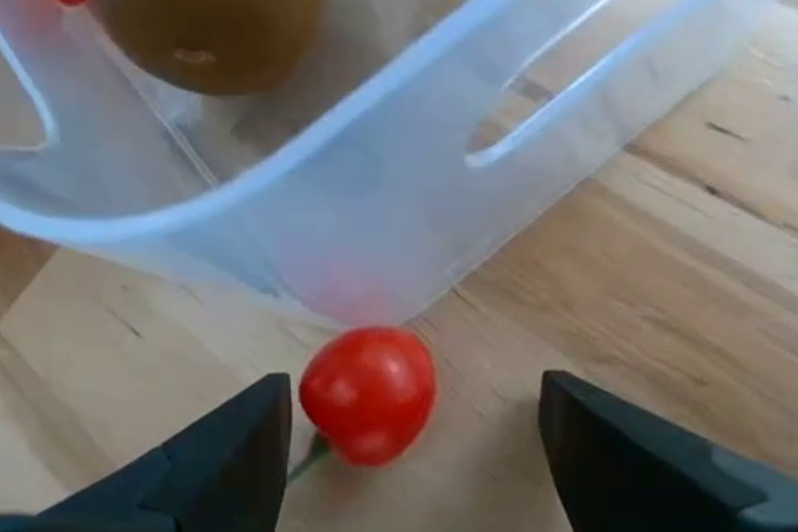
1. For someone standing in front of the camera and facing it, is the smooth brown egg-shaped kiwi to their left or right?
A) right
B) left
A
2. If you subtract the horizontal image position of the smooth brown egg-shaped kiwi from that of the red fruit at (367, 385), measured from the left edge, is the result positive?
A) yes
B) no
A
